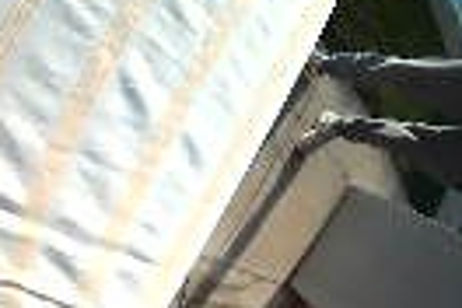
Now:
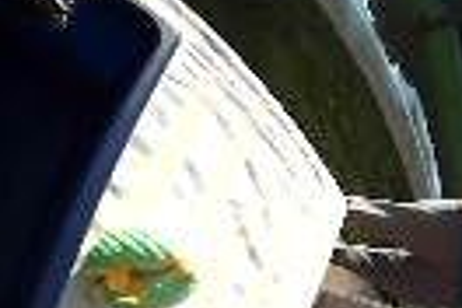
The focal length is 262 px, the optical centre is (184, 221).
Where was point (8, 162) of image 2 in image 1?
out of view
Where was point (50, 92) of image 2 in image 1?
out of view
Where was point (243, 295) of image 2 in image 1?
out of view
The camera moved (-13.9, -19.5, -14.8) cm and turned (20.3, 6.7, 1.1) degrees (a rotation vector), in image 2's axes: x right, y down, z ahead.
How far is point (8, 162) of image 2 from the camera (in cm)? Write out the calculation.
In image 1: out of view, so can't triangulate
Depth by eye ≈ 17.5 cm
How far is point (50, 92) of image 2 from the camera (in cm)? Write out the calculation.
In image 1: out of view, so can't triangulate
Depth by eye ≈ 18.4 cm
